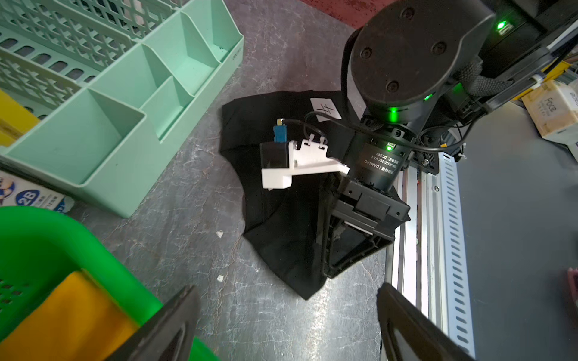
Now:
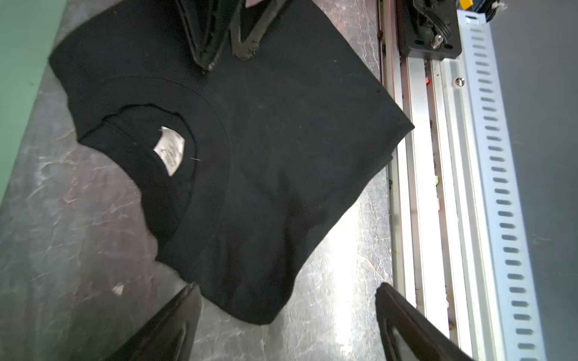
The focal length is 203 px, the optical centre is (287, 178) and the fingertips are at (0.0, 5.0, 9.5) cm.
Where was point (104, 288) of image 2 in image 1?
[211, 230]
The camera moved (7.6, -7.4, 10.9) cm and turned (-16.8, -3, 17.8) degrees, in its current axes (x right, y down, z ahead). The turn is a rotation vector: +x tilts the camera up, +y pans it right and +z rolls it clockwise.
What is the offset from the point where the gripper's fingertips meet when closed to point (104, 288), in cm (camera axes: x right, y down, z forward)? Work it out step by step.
Match in image 1: (211, 230)
Lens distortion: small
Without the rotation = (211, 230) rotated by (16.8, 3, -17.8) degrees = (235, 188)
Parallax in x = 235 - 104 = 131 px
Pixels from centre = 235 - 287 = -52 px
Depth = (focal length * move right - pixels from centre * move ahead) / parallax = (203 * 7.6 - (-52) * 10.9) / 131 = (1542.8 - (-566.8)) / 131 = 2109.6 / 131 = 16.1 cm
Right of the camera ≈ -14.6 cm
Down from the camera ≈ 8.2 cm
Offset = (right, down, depth) - fingertips = (-14.6, 8.2, 16.1) - (0.0, 5.0, 9.5) = (-14.6, 3.2, 6.6) cm
Would closing now pinch that exact spot? no
